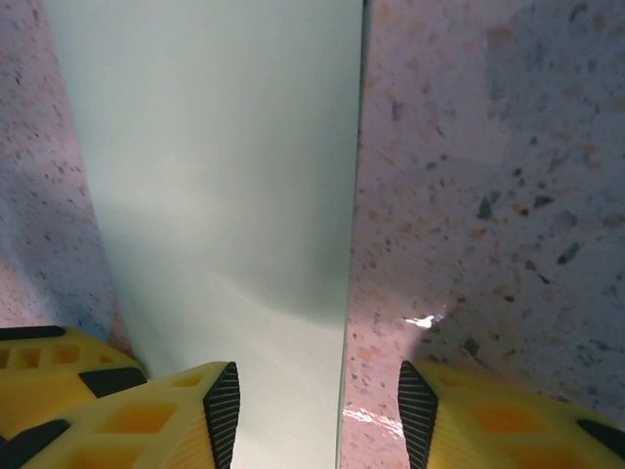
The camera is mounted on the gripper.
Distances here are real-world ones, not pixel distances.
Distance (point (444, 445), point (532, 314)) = 3.1 centimetres
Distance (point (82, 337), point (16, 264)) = 7.0 centimetres
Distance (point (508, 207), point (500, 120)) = 1.6 centimetres
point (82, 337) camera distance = 15.8 centimetres
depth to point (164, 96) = 10.3 centimetres
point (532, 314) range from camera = 7.5 centimetres
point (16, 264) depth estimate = 19.2 centimetres
